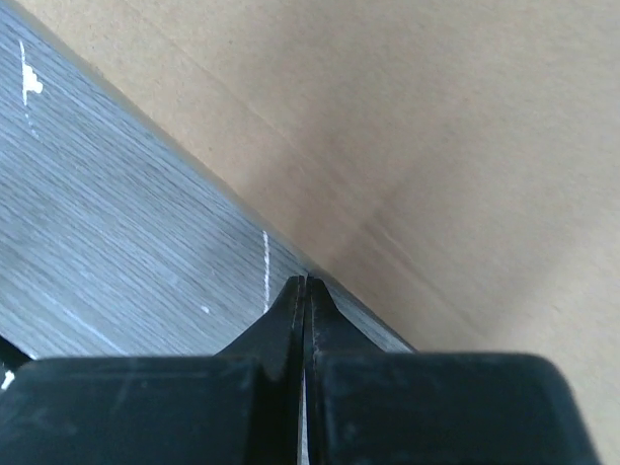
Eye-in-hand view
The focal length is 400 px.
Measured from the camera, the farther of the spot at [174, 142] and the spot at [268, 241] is the spot at [268, 241].
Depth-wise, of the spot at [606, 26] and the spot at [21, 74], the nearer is the spot at [606, 26].
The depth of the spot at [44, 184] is 16.0 cm.
